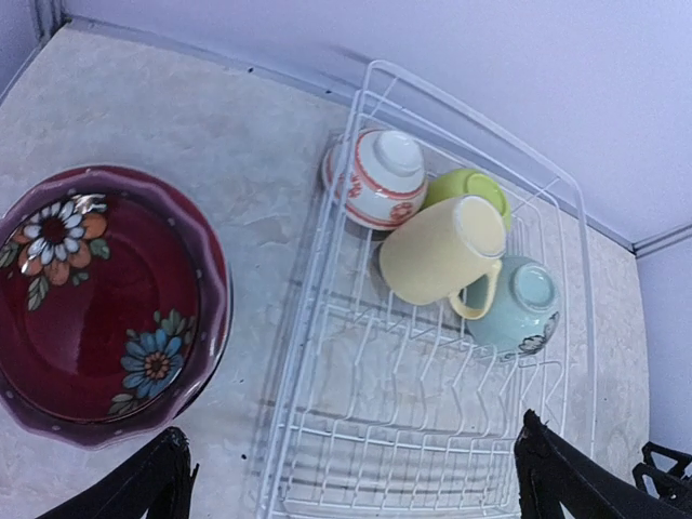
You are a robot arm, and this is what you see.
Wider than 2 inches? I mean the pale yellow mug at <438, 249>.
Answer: yes
